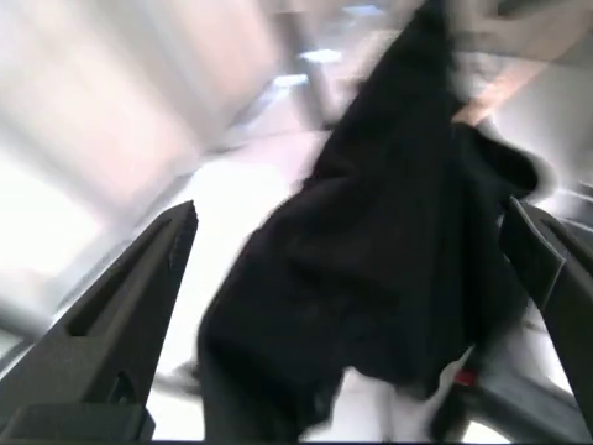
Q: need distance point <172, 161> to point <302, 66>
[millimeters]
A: 772 millimeters
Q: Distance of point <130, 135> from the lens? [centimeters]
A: 151.3 centimeters
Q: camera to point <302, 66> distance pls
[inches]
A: 75.4 inches
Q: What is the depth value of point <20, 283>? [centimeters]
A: 140.8 centimeters
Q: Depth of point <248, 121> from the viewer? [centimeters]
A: 181.3 centimeters
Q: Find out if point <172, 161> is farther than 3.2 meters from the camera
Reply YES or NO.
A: NO
